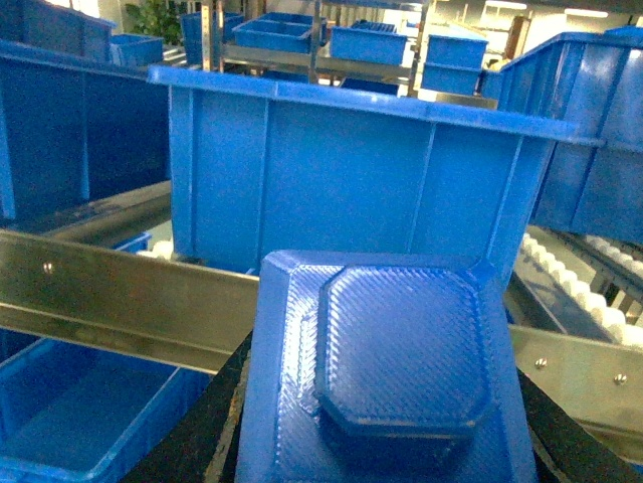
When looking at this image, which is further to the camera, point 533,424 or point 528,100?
point 528,100

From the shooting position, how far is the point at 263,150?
33.6 centimetres

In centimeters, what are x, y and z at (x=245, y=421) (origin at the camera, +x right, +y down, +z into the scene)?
(-1.4, 2.7, 6.5)

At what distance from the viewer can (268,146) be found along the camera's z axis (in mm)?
337

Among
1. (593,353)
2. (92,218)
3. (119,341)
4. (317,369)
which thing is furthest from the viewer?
(92,218)

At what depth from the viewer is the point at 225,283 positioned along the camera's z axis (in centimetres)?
32.1

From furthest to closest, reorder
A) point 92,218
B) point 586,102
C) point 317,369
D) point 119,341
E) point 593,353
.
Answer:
1. point 586,102
2. point 92,218
3. point 119,341
4. point 593,353
5. point 317,369

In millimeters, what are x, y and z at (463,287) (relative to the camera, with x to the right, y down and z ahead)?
(22, 6, 68)

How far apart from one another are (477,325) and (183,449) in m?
0.049

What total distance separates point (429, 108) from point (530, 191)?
10.9cm

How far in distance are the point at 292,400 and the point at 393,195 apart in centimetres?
28.9

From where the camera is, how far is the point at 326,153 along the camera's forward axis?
332 millimetres

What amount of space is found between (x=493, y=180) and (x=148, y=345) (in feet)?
1.053

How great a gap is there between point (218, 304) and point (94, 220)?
0.633 feet

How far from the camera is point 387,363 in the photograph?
62 millimetres

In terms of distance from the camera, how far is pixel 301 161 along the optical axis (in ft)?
1.105

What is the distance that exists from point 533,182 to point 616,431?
204 millimetres

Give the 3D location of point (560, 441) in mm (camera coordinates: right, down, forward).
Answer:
(37, 30, 65)

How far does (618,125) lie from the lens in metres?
0.676

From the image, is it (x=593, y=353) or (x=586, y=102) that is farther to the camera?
(x=586, y=102)

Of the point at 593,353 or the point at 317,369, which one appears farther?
the point at 593,353

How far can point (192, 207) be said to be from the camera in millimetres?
366

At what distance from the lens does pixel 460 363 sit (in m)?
0.063
